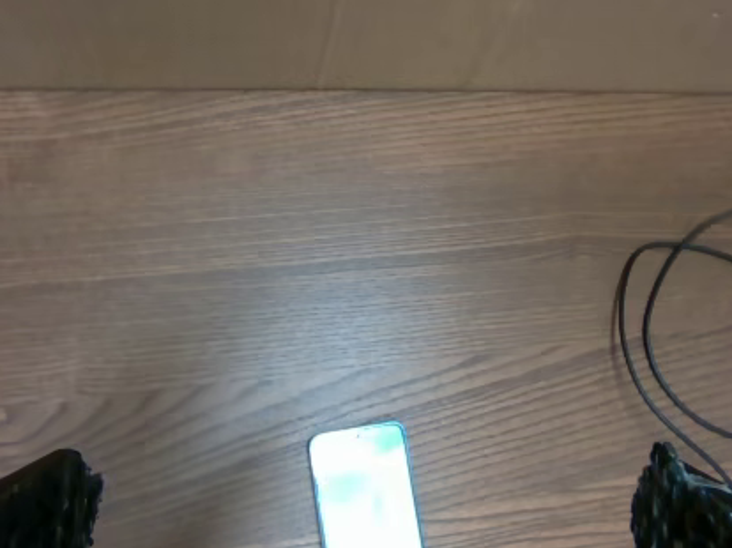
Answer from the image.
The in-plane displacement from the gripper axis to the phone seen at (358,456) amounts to 1 cm to the left and 24 cm down.
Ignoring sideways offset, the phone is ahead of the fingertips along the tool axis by 27 cm.
